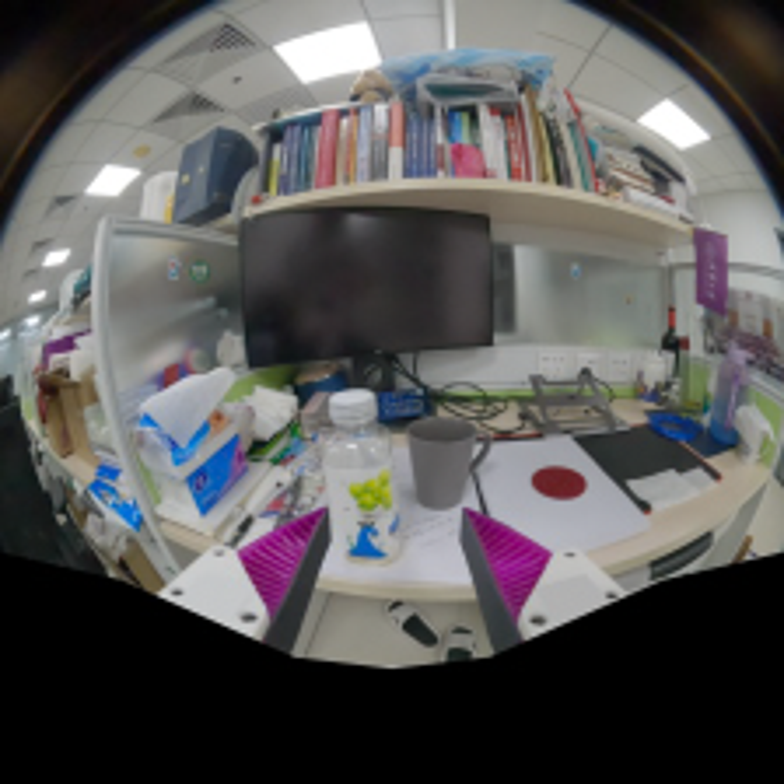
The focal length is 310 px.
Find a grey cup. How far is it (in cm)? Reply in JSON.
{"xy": [442, 460], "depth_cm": 34.4}
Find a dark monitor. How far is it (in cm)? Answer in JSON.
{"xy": [365, 281], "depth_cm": 58.0}
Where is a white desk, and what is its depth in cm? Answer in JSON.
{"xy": [414, 554], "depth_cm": 30.0}
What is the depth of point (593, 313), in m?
0.66
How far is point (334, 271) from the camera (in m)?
0.56
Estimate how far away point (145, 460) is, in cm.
32.7
